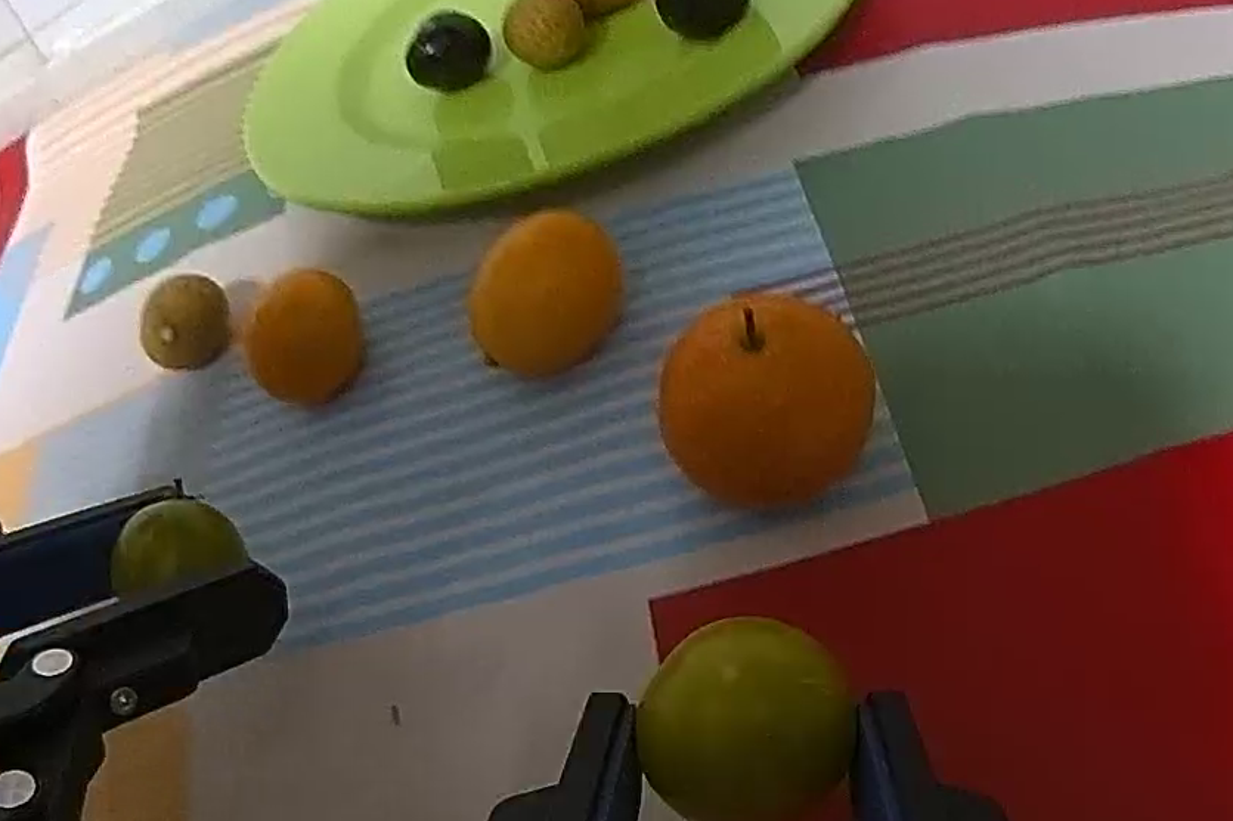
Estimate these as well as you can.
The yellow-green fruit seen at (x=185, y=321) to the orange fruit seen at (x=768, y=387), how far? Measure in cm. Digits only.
17.5
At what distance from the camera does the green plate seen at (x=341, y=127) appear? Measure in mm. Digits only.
262
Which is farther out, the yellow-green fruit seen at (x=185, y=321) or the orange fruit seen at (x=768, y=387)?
yellow-green fruit
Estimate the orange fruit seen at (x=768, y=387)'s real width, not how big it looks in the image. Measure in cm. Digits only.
3.8
